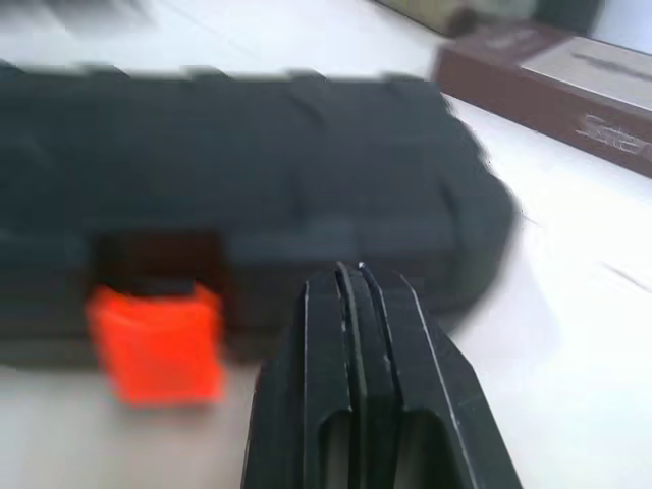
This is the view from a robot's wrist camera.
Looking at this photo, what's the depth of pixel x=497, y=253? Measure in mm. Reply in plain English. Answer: 130 millimeters.
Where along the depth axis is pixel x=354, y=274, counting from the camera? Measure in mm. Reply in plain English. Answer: The camera is 77 millimeters from pixel x=354, y=274.
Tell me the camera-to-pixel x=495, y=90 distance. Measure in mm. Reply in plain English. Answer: The camera is 324 millimeters from pixel x=495, y=90.
